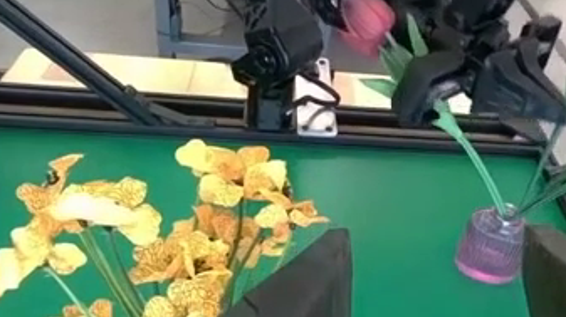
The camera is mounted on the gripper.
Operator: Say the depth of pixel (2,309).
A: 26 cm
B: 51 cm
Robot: B
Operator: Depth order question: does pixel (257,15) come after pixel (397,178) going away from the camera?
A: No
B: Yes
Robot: A
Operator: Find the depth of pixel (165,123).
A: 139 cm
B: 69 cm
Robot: B
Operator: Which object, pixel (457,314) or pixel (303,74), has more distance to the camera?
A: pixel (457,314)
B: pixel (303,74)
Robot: B
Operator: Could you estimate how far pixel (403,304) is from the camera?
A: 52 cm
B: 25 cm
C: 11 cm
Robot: A
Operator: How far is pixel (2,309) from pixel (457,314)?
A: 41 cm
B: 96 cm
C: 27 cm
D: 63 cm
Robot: A
